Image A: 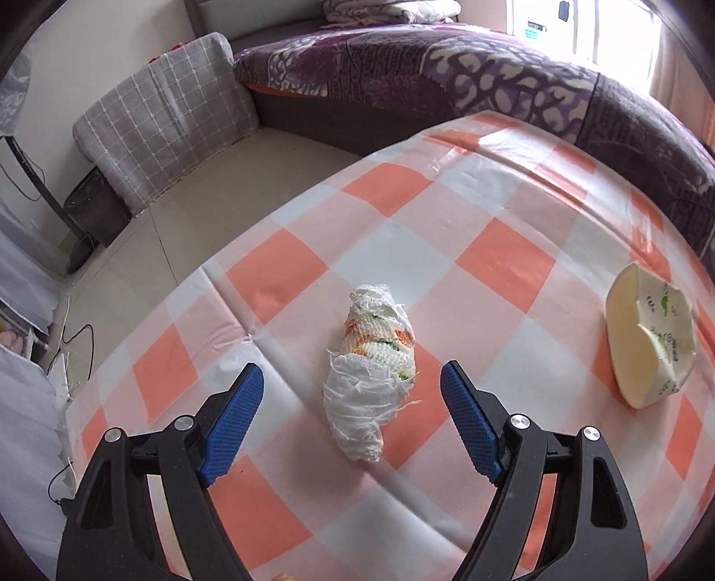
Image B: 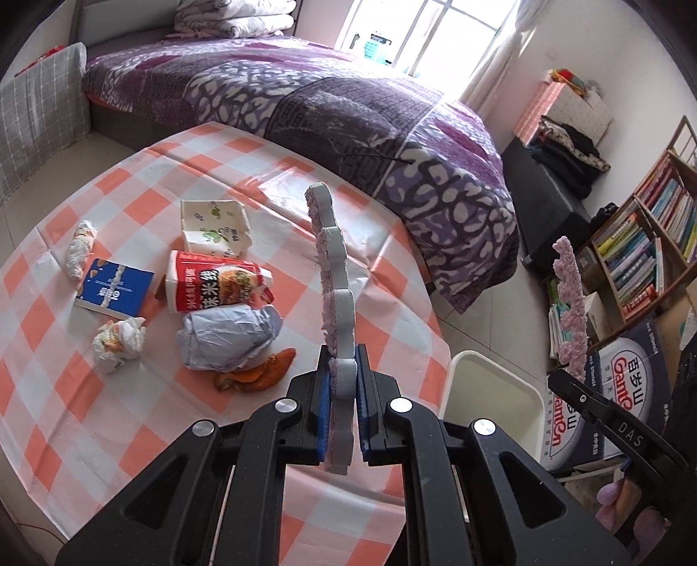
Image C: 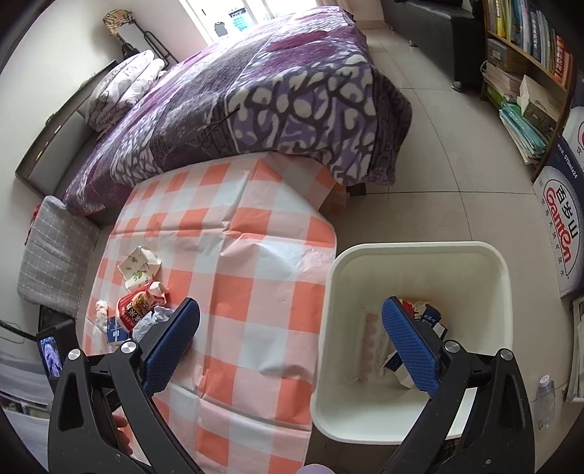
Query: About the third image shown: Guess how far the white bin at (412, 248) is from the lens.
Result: 22.4 cm
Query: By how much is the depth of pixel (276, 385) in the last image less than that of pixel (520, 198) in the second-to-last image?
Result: 106.7 cm
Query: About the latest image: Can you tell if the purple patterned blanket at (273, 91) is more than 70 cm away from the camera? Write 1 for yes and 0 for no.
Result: 0
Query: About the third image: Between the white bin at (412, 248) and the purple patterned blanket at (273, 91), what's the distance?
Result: 33.9 cm
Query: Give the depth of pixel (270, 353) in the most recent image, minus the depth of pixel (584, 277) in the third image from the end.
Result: 8.5 cm
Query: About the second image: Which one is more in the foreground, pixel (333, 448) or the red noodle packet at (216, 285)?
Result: Pixel (333, 448)
